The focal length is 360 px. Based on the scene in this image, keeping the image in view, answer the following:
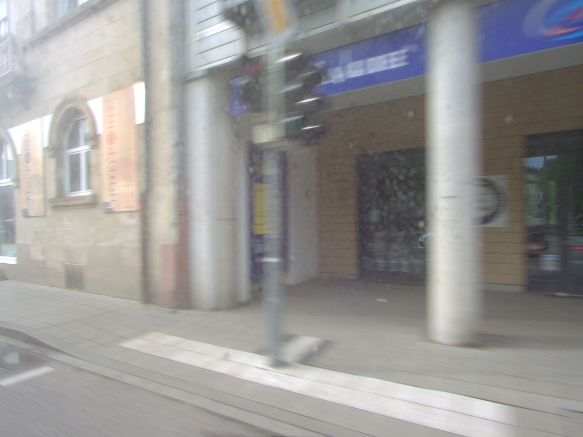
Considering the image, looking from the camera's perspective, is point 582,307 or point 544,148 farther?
point 544,148

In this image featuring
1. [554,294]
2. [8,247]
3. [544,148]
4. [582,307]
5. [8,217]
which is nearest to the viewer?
[582,307]

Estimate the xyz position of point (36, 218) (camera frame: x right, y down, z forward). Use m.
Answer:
(-6.22, 0.00, 8.51)

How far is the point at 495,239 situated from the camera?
288 inches

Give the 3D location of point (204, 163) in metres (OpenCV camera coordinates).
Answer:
(-1.45, -0.88, 5.95)

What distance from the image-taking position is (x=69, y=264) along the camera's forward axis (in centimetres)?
776

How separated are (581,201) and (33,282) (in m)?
18.0

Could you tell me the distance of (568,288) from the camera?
7011 mm

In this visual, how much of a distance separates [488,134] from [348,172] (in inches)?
118

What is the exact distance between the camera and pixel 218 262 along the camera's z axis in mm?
6025

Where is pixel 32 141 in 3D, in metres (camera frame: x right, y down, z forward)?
(-6.29, -1.80, 8.52)

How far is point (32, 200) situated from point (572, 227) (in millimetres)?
11777

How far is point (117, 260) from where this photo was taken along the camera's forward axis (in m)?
6.85

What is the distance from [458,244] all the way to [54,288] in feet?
26.8

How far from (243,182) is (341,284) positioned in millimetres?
3287

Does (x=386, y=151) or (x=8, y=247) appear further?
(x=8, y=247)

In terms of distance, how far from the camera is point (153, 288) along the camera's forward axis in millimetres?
6279

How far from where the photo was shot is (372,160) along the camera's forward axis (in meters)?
9.60

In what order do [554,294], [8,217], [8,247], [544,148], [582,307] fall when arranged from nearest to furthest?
[582,307] < [554,294] < [544,148] < [8,247] < [8,217]

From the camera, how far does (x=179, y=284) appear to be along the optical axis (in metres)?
6.04

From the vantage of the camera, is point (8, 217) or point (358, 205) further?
point (8, 217)

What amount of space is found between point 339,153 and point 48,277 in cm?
754

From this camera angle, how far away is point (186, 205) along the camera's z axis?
605 cm
